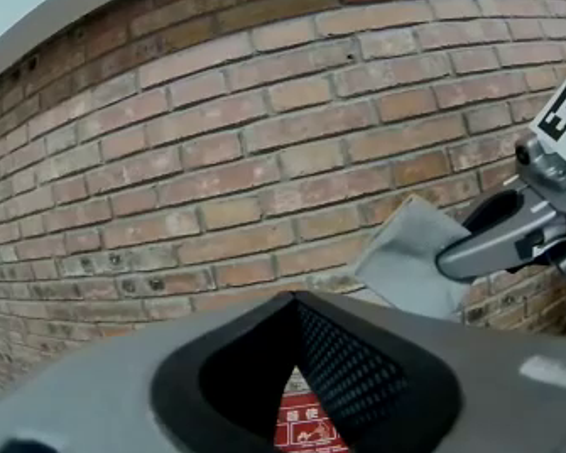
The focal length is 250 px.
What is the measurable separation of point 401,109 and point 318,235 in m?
0.27

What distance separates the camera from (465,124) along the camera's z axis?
392mm

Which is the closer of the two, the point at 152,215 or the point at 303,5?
the point at 303,5

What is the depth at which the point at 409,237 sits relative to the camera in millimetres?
205

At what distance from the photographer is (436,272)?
0.703 feet

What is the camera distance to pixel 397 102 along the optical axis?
0.39 metres

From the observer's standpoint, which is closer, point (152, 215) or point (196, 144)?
point (196, 144)

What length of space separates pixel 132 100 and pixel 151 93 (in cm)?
4.5

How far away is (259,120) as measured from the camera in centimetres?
41.8

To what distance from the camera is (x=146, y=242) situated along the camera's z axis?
493 millimetres

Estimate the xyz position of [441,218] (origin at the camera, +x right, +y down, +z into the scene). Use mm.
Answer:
(131, -2, 192)

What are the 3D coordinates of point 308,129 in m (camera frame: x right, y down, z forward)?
(0.044, -0.166, 0.414)

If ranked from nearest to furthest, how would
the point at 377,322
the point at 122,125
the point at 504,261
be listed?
the point at 377,322, the point at 504,261, the point at 122,125

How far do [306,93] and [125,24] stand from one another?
1.370 feet

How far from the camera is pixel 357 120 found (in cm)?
40.5

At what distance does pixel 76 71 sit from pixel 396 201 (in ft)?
2.39

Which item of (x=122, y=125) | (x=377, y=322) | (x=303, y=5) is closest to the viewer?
(x=377, y=322)

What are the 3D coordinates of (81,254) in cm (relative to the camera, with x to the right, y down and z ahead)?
(-46.7, 8.5, 51.9)

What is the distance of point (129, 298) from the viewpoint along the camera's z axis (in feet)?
1.75

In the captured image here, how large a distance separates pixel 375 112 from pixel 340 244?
24.6cm

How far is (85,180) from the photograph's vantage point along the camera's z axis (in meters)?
0.47

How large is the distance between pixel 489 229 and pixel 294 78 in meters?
0.37

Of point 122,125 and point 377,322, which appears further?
point 122,125
